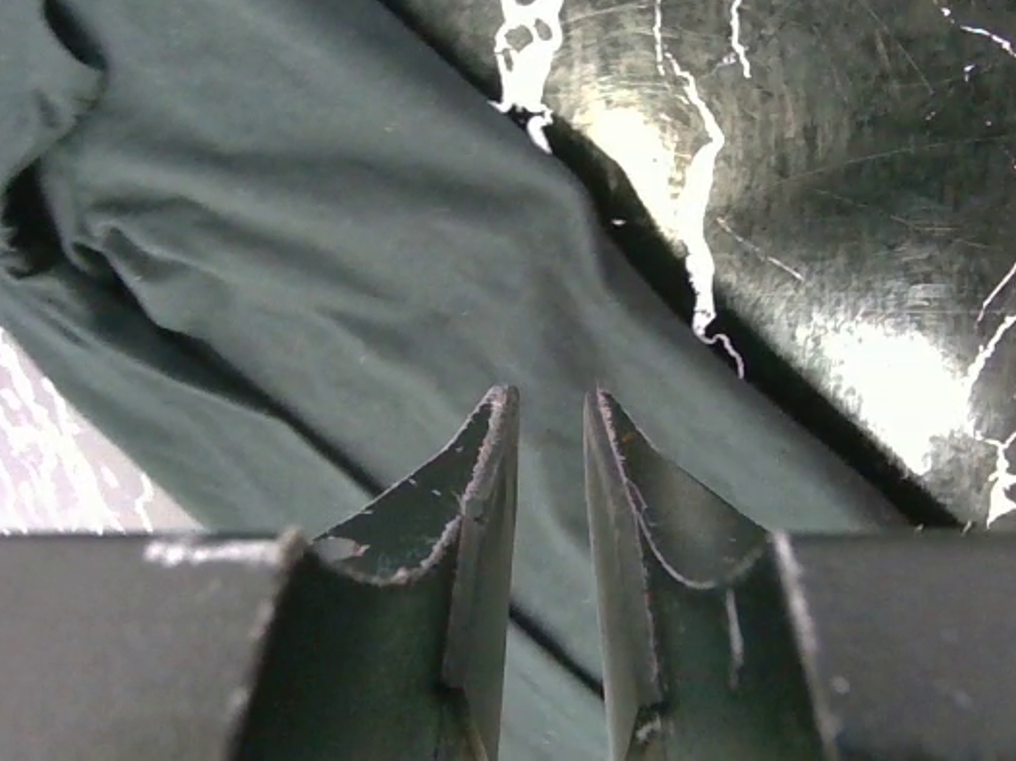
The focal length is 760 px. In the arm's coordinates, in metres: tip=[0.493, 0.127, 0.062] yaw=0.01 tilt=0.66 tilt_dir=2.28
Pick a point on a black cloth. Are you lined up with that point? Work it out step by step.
Black cloth: at (255, 228)
Where the gripper would land, going straight down: (634, 320)
Offset right in the picture ≈ -0.129 m
Offset up in the picture ≈ 0.007 m
Picture right, in the arm's axes = (cos(yaw), sin(yaw)) = (cos(0.01), sin(0.01)) = (1.000, 0.010)
Picture up, in the arm's axes = (-sin(yaw), cos(yaw)) = (-0.010, 1.000)
Move = offset right × picture right + offset up × picture up = -0.129 × (1.000, 0.010) + 0.007 × (-0.010, 1.000) = (-0.129, 0.006) m
New position = tip + move = (0.493, 0.127) + (-0.129, 0.006) = (0.364, 0.133) m
Distance to move = √((-0.129)² + 0.006²) = 0.129 m
Lined up (within 0.02 m)? 0.129 ≥ 0.02, so no
